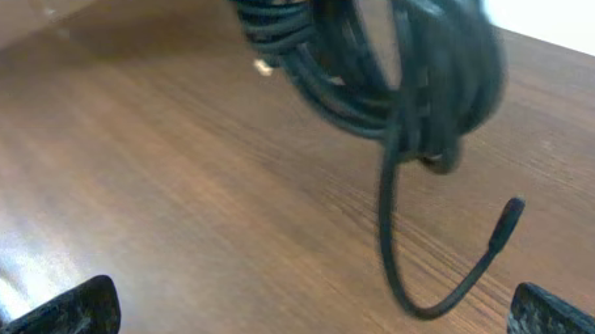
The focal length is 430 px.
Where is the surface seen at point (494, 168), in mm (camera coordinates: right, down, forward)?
(225, 1, 475)

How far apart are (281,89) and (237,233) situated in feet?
0.80

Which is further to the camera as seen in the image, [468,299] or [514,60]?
[514,60]

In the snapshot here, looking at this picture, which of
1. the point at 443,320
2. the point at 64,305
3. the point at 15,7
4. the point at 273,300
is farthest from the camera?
the point at 15,7

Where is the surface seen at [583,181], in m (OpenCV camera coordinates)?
(0.310, 0.016, 0.444)

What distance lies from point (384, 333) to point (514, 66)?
42.0cm

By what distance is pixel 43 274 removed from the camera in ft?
1.59

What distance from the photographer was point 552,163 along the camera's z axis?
46.7 centimetres

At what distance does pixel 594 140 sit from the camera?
0.48 metres

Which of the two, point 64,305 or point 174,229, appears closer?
point 64,305

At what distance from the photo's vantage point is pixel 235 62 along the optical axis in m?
0.69

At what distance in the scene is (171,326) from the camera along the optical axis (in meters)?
0.42

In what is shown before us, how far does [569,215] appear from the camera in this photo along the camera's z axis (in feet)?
1.39

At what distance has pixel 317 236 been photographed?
45.8 cm

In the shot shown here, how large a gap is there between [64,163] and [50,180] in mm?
31

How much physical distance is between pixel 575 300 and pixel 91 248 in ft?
1.64

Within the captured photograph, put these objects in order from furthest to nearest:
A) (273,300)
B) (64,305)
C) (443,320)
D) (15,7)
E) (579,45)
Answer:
(15,7)
(579,45)
(273,300)
(443,320)
(64,305)

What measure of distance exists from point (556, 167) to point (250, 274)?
1.166 feet

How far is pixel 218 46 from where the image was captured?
72.8 centimetres

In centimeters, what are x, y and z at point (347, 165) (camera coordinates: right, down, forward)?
(6.1, -0.2, 51.3)

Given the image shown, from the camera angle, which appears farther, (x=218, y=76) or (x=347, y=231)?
(x=218, y=76)

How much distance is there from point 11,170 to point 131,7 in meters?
0.43

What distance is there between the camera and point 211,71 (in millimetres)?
684
